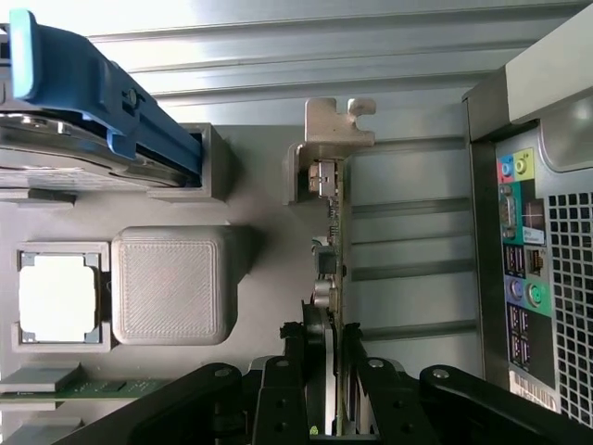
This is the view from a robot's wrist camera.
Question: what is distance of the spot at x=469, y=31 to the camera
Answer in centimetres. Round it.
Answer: Roughly 23 centimetres

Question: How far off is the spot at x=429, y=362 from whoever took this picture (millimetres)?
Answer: Roughly 234 millimetres

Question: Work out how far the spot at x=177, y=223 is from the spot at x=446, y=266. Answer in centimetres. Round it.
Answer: Roughly 17 centimetres

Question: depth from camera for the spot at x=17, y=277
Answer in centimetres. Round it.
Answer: Roughly 22 centimetres

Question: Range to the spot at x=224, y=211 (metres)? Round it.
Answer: Roughly 0.23 metres

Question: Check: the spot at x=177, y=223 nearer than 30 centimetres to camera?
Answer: Yep

